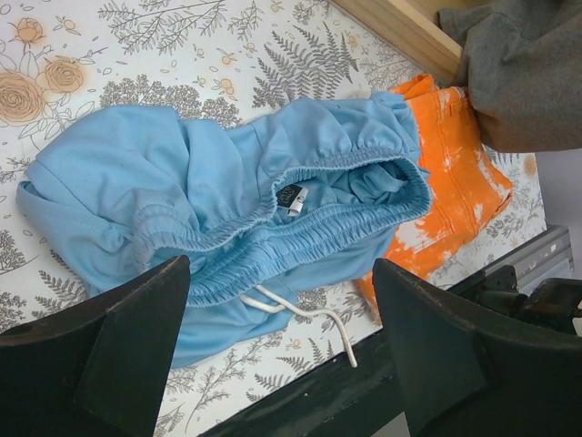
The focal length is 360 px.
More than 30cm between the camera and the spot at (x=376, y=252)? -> yes
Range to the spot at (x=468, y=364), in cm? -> about 7.3cm
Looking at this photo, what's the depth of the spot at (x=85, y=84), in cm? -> about 29.9cm
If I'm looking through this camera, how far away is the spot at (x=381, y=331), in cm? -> about 46.0cm
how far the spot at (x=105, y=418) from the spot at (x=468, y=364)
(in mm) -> about 81mm
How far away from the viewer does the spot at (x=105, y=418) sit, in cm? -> about 8.1cm
